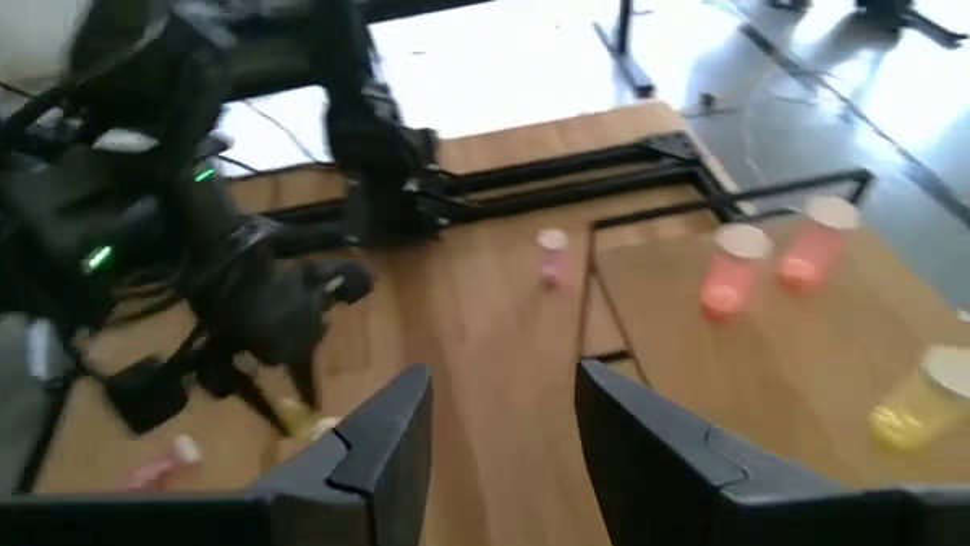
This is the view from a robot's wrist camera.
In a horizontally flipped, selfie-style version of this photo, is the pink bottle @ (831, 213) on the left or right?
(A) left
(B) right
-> A
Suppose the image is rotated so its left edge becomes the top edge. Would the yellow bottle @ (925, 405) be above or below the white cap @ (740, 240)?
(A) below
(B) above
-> A
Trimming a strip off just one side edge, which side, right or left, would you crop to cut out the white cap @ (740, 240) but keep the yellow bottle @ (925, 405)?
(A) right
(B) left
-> B
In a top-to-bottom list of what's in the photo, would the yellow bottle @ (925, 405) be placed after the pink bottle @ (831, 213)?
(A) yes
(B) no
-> A
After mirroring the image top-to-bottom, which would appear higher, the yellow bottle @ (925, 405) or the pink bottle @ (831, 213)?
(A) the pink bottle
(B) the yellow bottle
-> B
